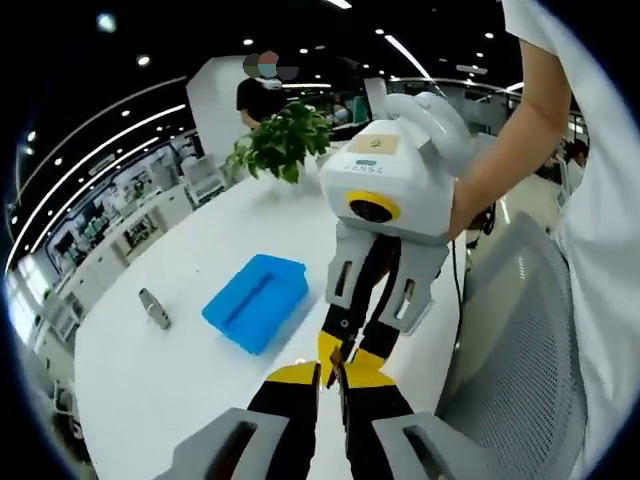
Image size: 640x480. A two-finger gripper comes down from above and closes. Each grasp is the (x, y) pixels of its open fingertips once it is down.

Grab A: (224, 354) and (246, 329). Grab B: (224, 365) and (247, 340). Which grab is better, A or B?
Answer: A

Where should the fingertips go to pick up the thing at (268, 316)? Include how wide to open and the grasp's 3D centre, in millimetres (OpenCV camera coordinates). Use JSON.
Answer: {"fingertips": [[222, 348], [241, 330]], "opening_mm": 45, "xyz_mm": [-156, 125, 286]}

